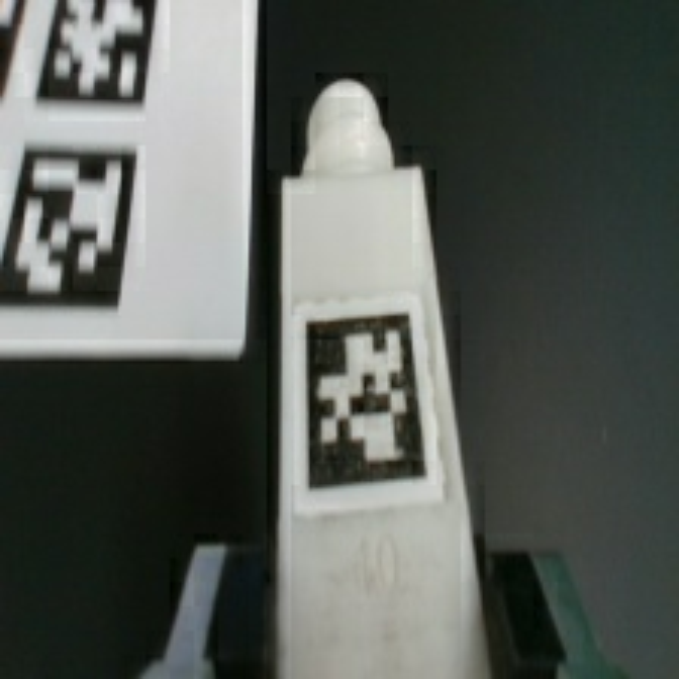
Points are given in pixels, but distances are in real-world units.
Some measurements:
distance from the point at 43,574 to the point at 632,140 is roughly two hundred eighty-one millimetres
distance from the point at 495,59 to the point at 240,531 is roughly one hundred eighty-six millimetres
distance from the point at 610,62 to the point at 244,250 is roughly two hundred four millimetres
From the lens, the point at 240,531 is about one hundred seventy-three millimetres away.
With the point at 43,574 set to zero depth, the point at 632,140 sits at eighty-one millimetres.
